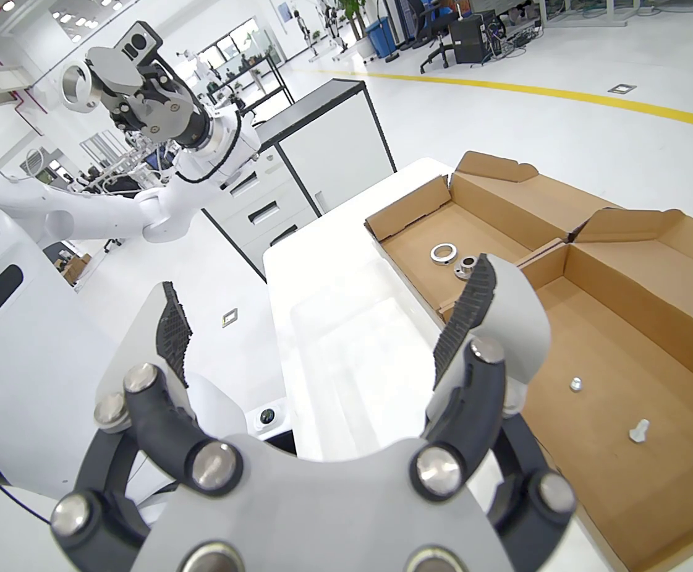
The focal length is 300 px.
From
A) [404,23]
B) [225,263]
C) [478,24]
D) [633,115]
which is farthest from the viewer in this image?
[404,23]

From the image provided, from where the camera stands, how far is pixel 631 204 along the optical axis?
4.179 ft

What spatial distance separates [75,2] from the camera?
3778 mm

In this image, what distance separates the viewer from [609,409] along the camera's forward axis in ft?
1.14

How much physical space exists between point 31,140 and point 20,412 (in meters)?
7.21

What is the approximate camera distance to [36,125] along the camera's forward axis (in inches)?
174.71

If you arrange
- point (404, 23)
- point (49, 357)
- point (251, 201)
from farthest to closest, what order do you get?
1. point (404, 23)
2. point (251, 201)
3. point (49, 357)

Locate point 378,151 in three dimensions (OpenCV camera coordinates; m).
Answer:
(0.107, -0.506, 1.099)

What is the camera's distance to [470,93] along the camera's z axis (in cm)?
259.4

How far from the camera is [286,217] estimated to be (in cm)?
112.8

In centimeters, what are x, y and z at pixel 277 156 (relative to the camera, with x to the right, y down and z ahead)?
(-25.1, -44.3, 98.9)

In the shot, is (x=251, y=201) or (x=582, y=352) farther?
(x=251, y=201)

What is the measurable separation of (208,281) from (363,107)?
180.2 centimetres

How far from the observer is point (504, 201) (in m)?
0.55

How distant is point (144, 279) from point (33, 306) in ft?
9.87

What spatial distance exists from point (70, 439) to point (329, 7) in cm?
623.8

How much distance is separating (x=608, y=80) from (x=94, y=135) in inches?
264.42

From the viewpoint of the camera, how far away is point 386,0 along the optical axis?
156.77 inches

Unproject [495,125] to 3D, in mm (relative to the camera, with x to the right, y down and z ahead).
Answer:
(1072, -1163, 2104)

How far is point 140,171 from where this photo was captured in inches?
149.49

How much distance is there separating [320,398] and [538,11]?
4.66 m

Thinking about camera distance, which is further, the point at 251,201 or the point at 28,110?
the point at 28,110

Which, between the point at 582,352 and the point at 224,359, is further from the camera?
the point at 224,359
